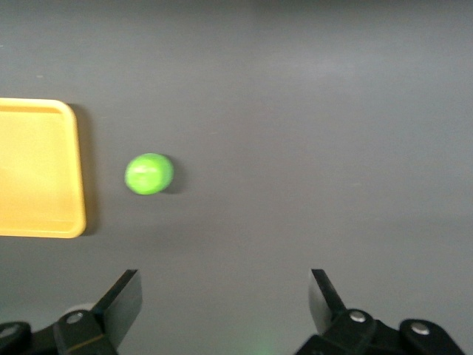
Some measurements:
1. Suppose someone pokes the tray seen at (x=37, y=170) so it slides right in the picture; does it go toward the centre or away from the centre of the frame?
toward the centre
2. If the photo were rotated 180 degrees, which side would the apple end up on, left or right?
right
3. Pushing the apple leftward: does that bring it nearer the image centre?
no
